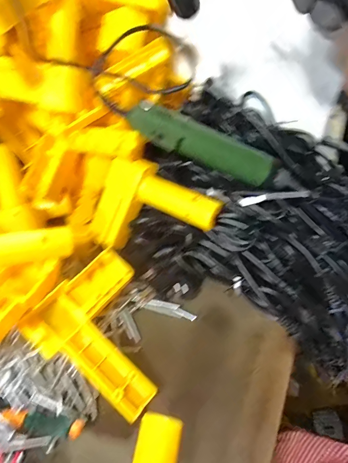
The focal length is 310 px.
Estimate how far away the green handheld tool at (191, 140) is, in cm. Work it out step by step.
Opposite edges: (129, 110), (268, 176)
True size across the line of sight ≈ 18.2 cm
Size in pixels = √((268 − 129)² + (176 − 110)²) = 154 px
Distance from the camera = focal length × true size ÷ size in pixels = 310 × 18.2 ÷ 154 = 36.6 cm
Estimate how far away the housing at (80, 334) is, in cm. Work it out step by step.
Opposite edges: (53, 289), (156, 392)
True size across the line of sight ≈ 15.0 cm
Size in pixels = √((156 − 53)² + (392 − 289)²) = 146 px
Distance from the camera = focal length × true size ÷ size in pixels = 310 × 15.0 ÷ 146 = 31.8 cm
